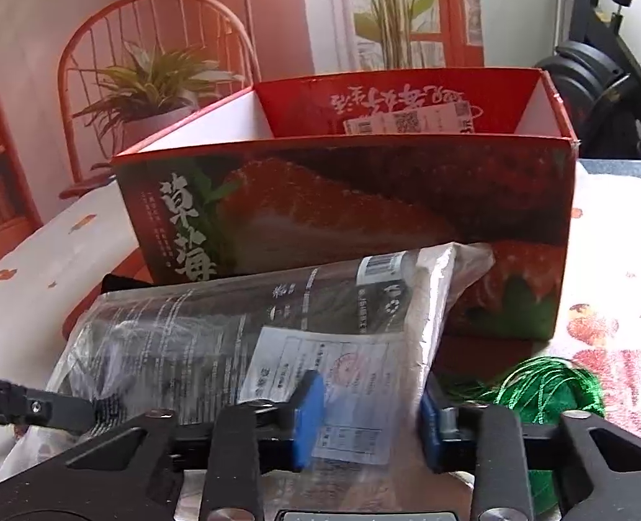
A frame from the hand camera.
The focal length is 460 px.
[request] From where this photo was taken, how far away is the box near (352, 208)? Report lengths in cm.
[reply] The camera is 26.2 centimetres from the box near (352, 208).
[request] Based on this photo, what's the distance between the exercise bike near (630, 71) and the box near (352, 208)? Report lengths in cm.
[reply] My estimate is 93.4 centimetres.
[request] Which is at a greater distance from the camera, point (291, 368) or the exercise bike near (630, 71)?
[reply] Farther: the exercise bike near (630, 71)
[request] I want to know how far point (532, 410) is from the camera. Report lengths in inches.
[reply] Depth: 6.5 inches.
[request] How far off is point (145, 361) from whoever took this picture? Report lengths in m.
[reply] It's about 0.201 metres away.
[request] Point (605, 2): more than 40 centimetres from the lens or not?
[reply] yes
